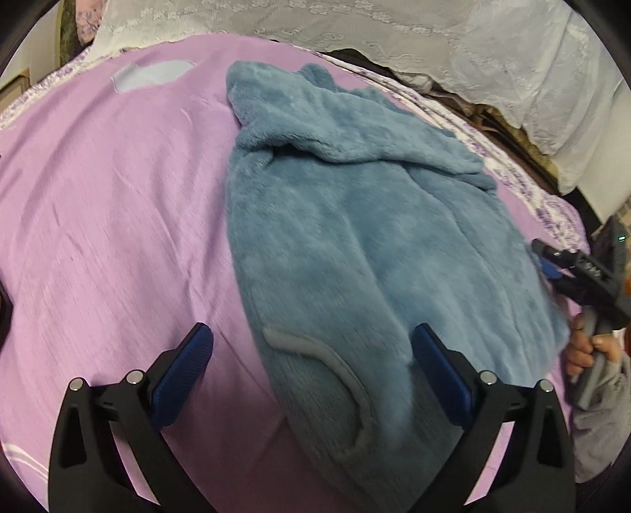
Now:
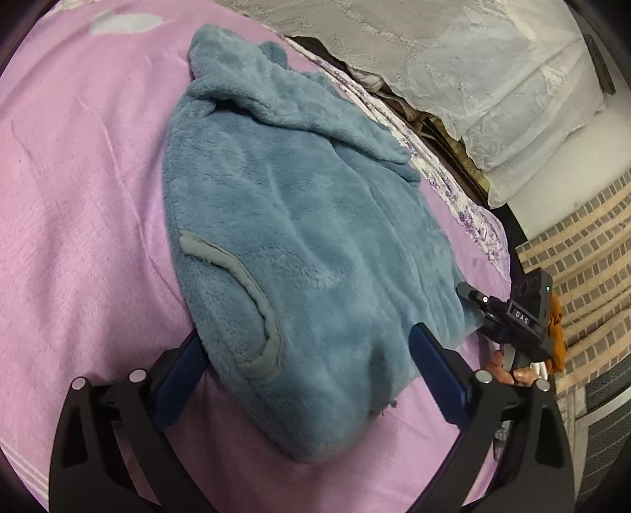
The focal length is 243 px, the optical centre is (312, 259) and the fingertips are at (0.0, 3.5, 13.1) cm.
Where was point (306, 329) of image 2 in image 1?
[400, 409]
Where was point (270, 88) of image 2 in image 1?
[327, 119]
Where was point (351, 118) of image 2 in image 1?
[417, 133]
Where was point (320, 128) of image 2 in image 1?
[391, 155]
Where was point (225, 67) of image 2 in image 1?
[271, 108]
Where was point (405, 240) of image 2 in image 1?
[495, 267]
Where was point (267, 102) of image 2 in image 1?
[327, 139]
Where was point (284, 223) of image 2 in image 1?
[373, 293]
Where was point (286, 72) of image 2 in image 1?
[337, 96]
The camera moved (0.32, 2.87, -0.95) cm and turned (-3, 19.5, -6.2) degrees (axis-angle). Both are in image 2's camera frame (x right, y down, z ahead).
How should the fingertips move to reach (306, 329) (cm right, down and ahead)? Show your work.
Match in image 1: (400, 409)
Lens distortion: too large to triangulate
Estimated depth ≈ 10.2 cm
Right of the camera = (x - centre x) · depth / focal length = (306 - 312) · 10.2 / 243 = -0.3 cm
Down from the camera = (y - centre y) · depth / focal length = (329 - 259) · 10.2 / 243 = 2.9 cm
From the fingertips = (right, down, depth) - fingertips = (-0.3, 2.9, 10.2) - (0.0, 3.5, 13.1) = (-0.3, -0.6, -2.9) cm
Would closing now pinch that exact spot? maybe
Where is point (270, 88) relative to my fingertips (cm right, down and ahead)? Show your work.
Match in image 1: (327, 119)
Lens distortion: too large to triangulate
Estimated depth ≈ 18.0 cm
Right of the camera ≈ -3.8 cm
Down from the camera ≈ -15.6 cm
From the fingertips = (right, down, depth) - fingertips = (-3.8, -15.6, 18.0) - (0.0, 3.5, 13.1) = (-3.8, -19.1, 4.9) cm
Would closing now pinch that exact spot? no
